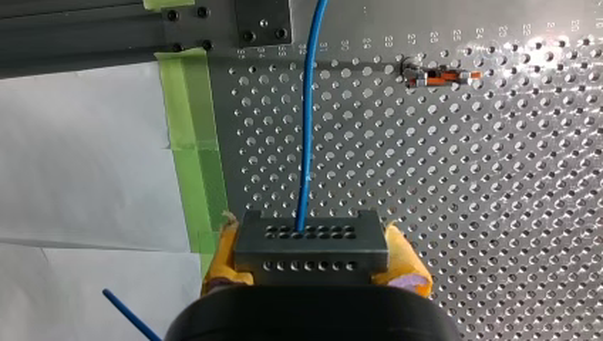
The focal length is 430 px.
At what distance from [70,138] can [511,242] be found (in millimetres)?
475

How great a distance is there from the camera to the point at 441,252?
17.83 inches

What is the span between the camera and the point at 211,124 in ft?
1.433

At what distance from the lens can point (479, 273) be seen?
45.2 centimetres

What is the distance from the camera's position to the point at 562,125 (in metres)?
0.400

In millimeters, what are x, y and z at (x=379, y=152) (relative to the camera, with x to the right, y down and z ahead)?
(75, -30, 426)

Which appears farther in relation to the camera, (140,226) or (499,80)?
(140,226)

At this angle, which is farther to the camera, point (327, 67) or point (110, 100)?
point (110, 100)

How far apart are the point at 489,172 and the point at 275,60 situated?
23.5 centimetres

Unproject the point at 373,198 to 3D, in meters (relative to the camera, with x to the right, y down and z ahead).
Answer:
(0.072, 0.016, 0.440)

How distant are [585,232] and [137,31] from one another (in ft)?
1.599

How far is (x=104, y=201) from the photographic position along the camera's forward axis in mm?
479

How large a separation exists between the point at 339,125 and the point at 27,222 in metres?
0.383

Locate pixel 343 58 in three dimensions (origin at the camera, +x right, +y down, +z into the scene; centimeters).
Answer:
(3.8, -11.7, 40.4)

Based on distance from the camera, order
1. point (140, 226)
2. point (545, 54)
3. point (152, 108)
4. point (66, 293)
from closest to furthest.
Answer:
point (545, 54)
point (152, 108)
point (140, 226)
point (66, 293)

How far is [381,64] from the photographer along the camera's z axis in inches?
15.82

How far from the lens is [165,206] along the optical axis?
470 mm

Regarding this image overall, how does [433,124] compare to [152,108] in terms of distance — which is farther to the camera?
[152,108]

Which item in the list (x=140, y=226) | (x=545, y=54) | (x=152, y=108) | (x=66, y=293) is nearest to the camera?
(x=545, y=54)

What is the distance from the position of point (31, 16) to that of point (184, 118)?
18.3cm

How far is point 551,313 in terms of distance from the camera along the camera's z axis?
459 millimetres

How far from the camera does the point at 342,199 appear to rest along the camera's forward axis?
17.50 inches

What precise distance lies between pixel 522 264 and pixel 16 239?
57.6cm
